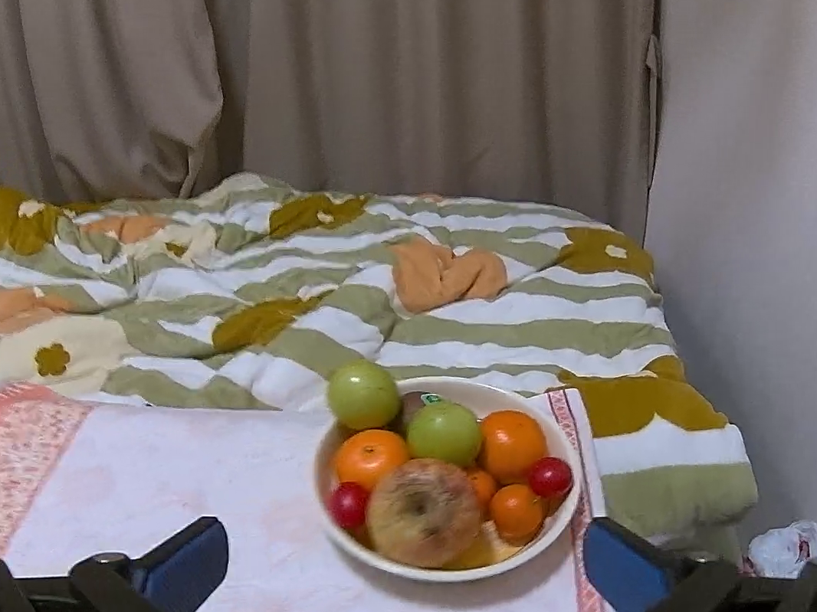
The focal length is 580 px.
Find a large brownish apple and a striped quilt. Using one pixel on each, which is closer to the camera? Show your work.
Large brownish apple: at (424, 512), depth ≈ 34.4 cm
Striped quilt: at (316, 284), depth ≈ 103.2 cm
Comparison: 34.4 < 103.2
Closer to the camera: large brownish apple
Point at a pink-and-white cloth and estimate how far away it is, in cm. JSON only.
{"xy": [210, 483], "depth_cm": 44.7}
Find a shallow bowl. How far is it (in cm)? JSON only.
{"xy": [559, 529], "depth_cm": 36.5}
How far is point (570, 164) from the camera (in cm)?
144.1
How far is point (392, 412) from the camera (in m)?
0.430
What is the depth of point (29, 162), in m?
1.364
